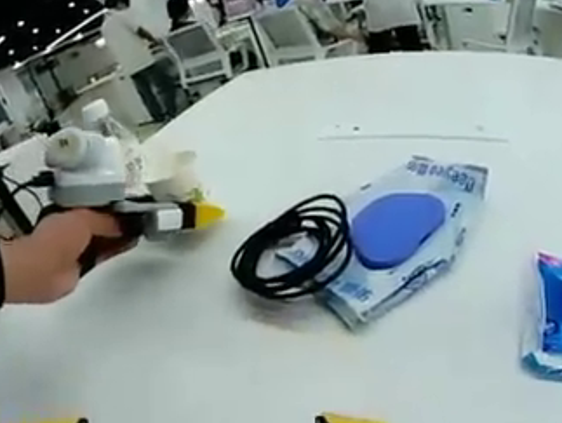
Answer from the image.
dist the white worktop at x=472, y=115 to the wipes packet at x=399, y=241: 34 cm.
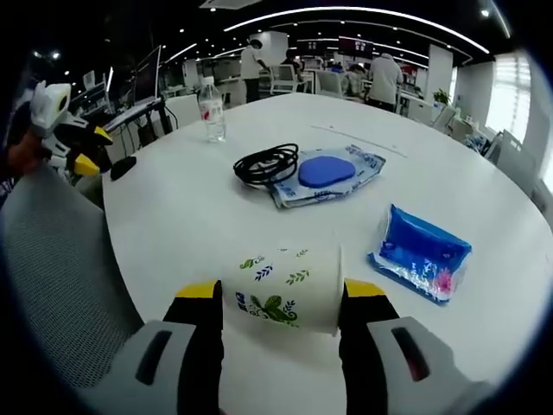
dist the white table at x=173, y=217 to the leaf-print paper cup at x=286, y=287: 22 cm.
